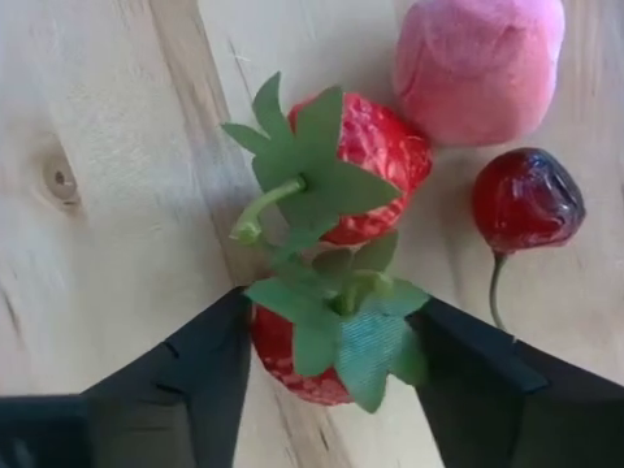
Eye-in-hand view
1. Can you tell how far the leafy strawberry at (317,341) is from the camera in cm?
8.1 cm
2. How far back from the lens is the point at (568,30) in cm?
9.7 cm
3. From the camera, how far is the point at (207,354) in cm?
6.8 cm
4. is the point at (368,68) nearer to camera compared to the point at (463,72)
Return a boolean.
false
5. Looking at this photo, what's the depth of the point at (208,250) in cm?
10.9 cm
